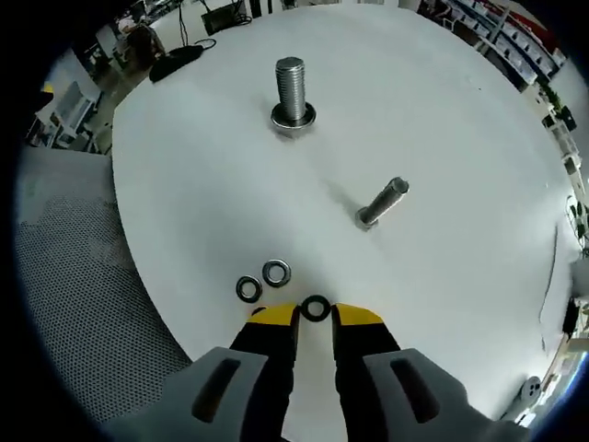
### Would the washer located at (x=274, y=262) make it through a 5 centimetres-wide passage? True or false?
True.

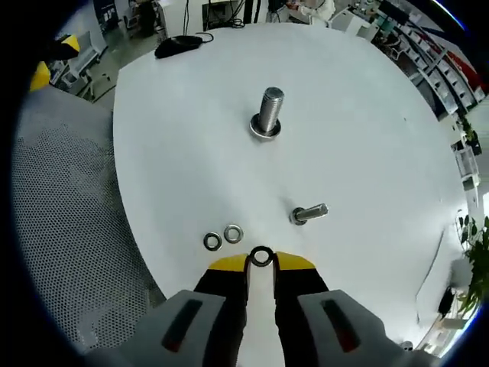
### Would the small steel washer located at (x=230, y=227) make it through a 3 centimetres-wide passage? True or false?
True.

